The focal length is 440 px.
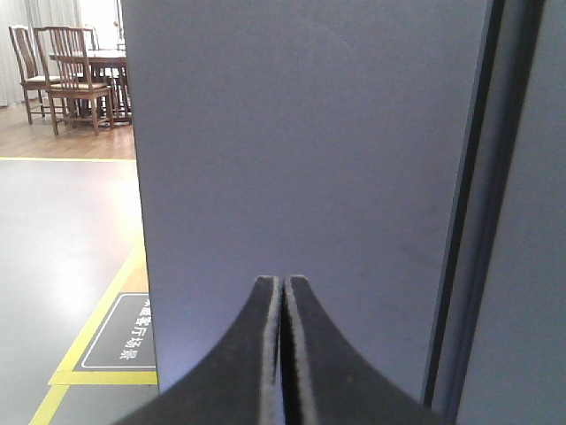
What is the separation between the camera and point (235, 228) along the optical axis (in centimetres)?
54.8

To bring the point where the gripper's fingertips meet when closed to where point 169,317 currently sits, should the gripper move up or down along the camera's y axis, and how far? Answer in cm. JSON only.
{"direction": "down", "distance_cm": 12.9}

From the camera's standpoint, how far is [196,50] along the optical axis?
480 millimetres

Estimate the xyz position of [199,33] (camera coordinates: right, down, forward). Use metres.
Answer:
(-0.090, -0.177, 0.474)

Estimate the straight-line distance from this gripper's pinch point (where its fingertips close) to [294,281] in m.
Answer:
0.01

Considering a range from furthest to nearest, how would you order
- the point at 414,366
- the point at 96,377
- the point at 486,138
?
the point at 96,377 > the point at 414,366 > the point at 486,138

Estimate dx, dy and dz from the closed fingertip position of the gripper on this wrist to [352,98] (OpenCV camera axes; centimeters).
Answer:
(7.9, -14.2, 38.0)

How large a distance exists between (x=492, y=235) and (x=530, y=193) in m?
0.08

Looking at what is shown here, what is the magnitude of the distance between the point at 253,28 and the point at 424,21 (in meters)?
0.18

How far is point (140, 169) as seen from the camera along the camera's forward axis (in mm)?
529

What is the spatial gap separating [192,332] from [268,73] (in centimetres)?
35.2

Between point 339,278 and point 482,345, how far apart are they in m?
0.24

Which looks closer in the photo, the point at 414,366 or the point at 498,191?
the point at 498,191

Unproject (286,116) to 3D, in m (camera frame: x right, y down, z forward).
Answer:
(0.005, -0.093, 0.505)

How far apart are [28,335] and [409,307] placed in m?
1.51

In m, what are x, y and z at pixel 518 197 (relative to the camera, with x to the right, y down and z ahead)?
(0.278, 0.000, 0.521)

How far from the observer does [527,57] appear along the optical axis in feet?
1.55

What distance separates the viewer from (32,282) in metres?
1.94

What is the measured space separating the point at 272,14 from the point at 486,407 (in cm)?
63.3

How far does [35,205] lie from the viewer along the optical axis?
9.370 feet

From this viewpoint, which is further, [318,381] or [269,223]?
[269,223]

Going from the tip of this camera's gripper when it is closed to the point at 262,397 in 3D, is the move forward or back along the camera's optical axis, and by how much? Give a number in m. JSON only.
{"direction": "back", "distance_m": 0.056}

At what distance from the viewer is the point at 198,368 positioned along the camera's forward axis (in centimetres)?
7.5

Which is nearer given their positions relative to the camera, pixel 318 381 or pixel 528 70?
pixel 318 381

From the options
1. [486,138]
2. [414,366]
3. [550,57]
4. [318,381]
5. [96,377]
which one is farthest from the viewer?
[96,377]

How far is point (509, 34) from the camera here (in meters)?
0.47

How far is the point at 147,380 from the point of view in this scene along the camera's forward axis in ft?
4.45
